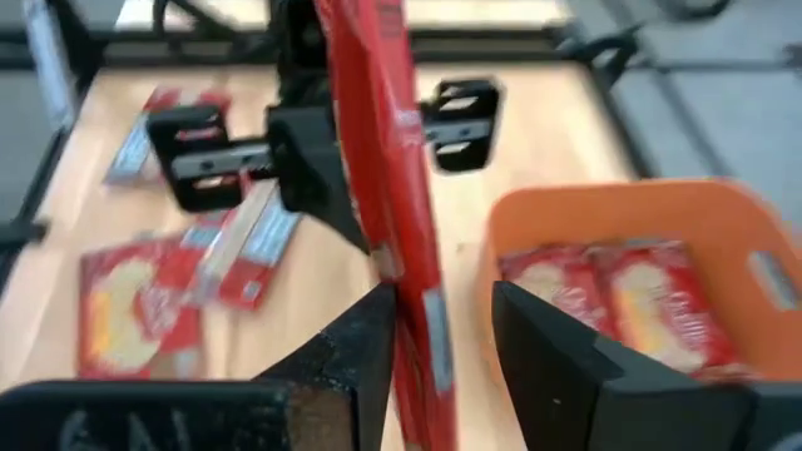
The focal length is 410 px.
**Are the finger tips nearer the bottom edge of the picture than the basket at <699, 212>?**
Yes

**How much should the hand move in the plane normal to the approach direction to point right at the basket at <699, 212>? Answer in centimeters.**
Right 27.4 centimeters and down 6.6 centimeters

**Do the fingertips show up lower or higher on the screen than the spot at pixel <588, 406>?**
Higher

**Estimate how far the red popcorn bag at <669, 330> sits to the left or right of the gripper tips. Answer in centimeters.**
Right 24.0 centimeters

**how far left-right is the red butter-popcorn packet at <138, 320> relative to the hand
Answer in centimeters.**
Left 25.7 centimeters

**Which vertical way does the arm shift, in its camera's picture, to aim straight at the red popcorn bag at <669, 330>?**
Down

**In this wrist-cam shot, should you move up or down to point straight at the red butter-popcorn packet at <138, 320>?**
Down

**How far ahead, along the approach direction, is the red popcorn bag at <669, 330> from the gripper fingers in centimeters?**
22.4 centimeters

